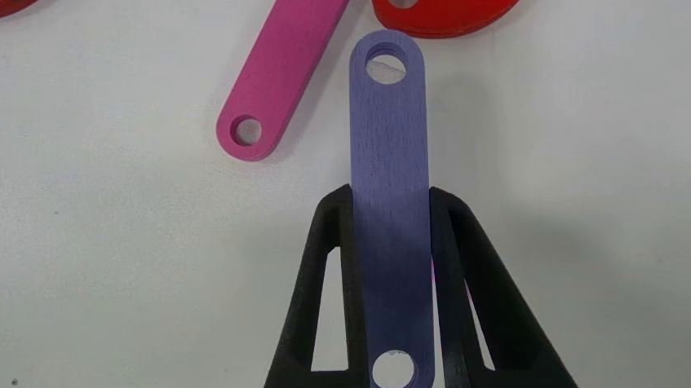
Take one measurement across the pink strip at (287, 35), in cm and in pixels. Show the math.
Physical span ≈ 1.9 cm
Opposite edges: (264, 24), (322, 53)
Apparent span = √((322 - 264)² + (53 - 24)²) = 65 px
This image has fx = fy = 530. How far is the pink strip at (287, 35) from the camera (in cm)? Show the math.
Distance from the camera = focal length × physical span / apparent span = 530 × 1.9 / 65 = 15.5 cm
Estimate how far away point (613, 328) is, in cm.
16.2
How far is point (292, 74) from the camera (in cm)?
15.4
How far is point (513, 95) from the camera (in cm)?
16.3
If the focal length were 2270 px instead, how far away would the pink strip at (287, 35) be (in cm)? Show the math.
Distance from the camera = focal length × physical span / apparent span = 2270 × 1.9 / 65 = 66.4 cm
